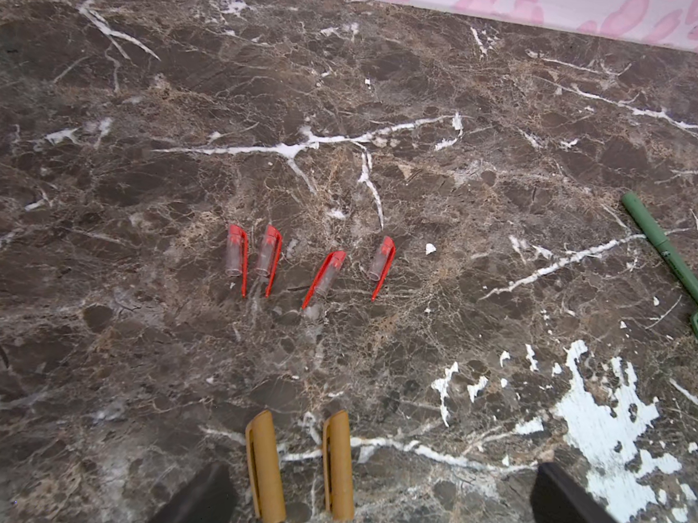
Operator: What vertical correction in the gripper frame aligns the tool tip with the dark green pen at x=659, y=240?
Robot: down by 3.8 cm
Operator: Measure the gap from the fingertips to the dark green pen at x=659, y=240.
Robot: 39.7 cm
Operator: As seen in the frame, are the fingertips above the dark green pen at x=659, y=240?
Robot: no
